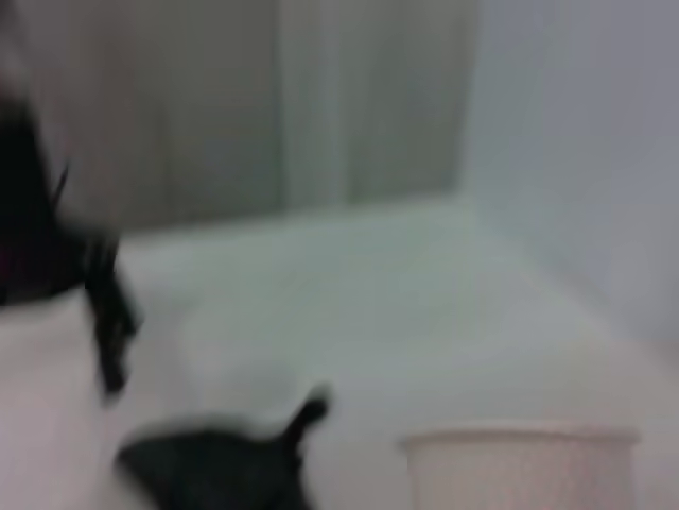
Prompt: How distant is the spot at [521, 27] from the spot at [484, 356]?
A: 12 centimeters
B: 25 centimeters
C: 17 centimeters
D: 35 centimeters
Response: D

Prompt: Can you tell how far the spot at [484, 356] is from the camera?
A: 51 centimeters
B: 97 centimeters
Response: A

Prompt: Estimate depth: the spot at [521, 27].
A: 532 centimeters
B: 65 centimeters
C: 131 centimeters
D: 264 centimeters
Response: B

Prompt: In this picture, how far from the camera is the spot at [497, 361]?
A: 170 centimeters
B: 113 centimeters
C: 51 centimeters
D: 76 centimeters
Response: C

Prompt: Is the spot at [1, 363] further away from the camera than the spot at [432, 60]?
A: Yes
B: No
Response: B

Prompt: Which of these is closer to the viewer: the spot at [469, 181] or the spot at [328, 367]?
A: the spot at [469, 181]
B: the spot at [328, 367]
Response: B

